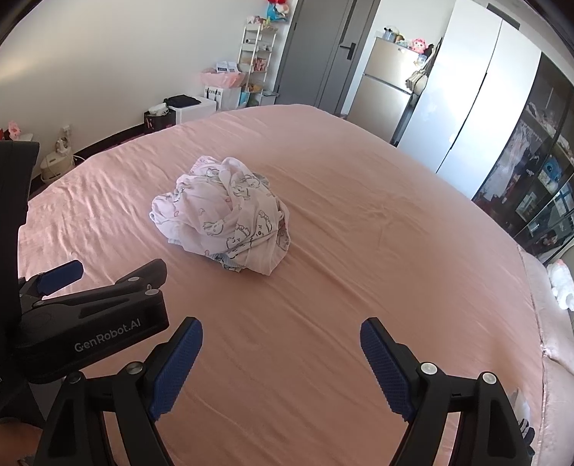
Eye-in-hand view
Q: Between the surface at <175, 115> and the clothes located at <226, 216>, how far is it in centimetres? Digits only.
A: 164.8
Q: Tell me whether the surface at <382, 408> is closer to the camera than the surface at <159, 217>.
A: Yes
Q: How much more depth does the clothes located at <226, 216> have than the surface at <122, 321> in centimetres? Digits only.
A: 22.5
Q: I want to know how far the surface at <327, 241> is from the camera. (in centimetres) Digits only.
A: 42.2
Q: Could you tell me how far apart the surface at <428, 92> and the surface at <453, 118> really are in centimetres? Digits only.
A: 25.9
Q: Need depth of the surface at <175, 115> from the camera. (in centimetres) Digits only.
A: 148.1
